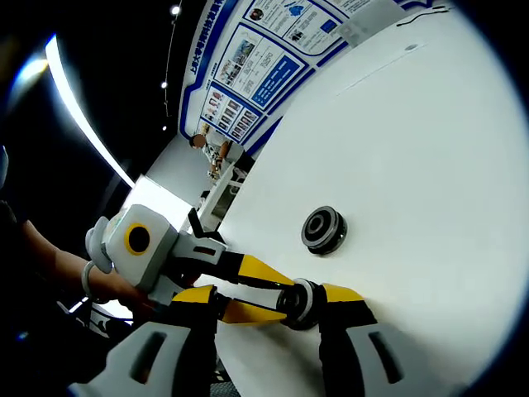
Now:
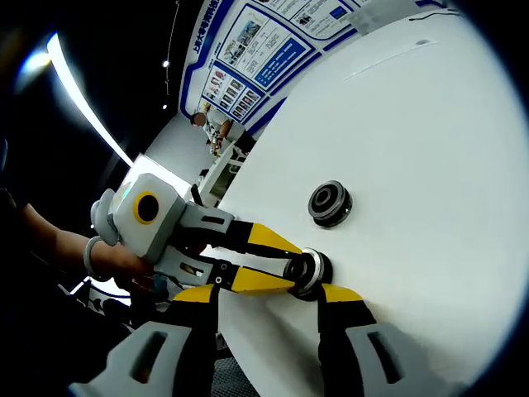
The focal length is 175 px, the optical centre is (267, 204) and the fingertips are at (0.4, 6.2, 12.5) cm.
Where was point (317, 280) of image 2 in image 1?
[309, 311]
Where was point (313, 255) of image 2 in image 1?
[305, 286]
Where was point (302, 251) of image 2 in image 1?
[294, 282]
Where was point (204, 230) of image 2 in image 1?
[196, 260]
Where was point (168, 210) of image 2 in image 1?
[159, 241]
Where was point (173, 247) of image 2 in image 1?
[167, 277]
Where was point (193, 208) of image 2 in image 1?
[185, 238]
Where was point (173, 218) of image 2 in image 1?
[166, 248]
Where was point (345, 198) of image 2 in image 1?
[339, 224]
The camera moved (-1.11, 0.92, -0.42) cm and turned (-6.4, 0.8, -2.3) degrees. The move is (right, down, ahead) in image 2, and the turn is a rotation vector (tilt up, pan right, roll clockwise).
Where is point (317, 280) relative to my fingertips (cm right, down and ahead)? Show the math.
In image 1: (309, 311)
Lens distortion: too large to triangulate
Depth ≈ 11.7 cm
Right of the camera ≈ 3.6 cm
Down from the camera ≈ 5.6 cm
From the fingertips = (right, down, depth) − fingertips = (3.6, 5.6, 11.7) − (0.4, 6.2, 12.5) = (3.2, -0.6, -0.8) cm
If I closed now, would that point be between the fingertips? maybe
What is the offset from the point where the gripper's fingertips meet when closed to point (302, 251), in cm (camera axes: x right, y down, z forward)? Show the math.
In image 1: (294, 282)
Lens distortion: small
Corrected for the turn = (294, 282) rotated by (6.4, -0.8, 2.3) degrees = (288, 260)
Disparity in x = 288 − 302 = -14 px
Pixels from centre = 288 − 267 = 21 px
Depth = (focal length × move right − pixels from centre × move ahead) ÷ disparity = (175 × (-1.11) − 21 × (-0.42)) ÷ (-14) = (-194.25 − (-8.82)) ÷ (-14) = -185.43 ÷ (-14) = 13.2 cm
Right of the camera ≈ 2.7 cm
Down from the camera ≈ 3.7 cm
From the fingertips = (right, down, depth) − fingertips = (2.7, 3.7, 13.2) − (0.4, 6.2, 12.5) = (2.3, -2.5, 0.7) cm
If I closed now, would that point be between the fingertips? no
